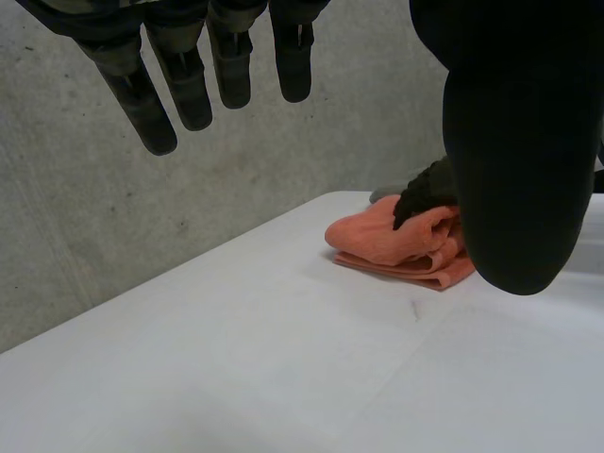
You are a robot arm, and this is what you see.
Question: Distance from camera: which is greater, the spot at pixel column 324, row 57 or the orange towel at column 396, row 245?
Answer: spot at pixel column 324, row 57

